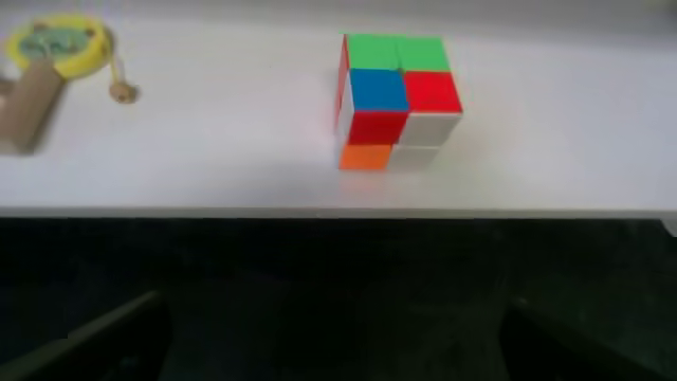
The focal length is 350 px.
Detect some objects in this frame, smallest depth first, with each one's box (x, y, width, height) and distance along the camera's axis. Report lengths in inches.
- colorful puzzle cube: [334, 34, 128, 136]; 6.2 in
- yellow wooden rattle drum: [6, 15, 130, 89]; 8.0 in

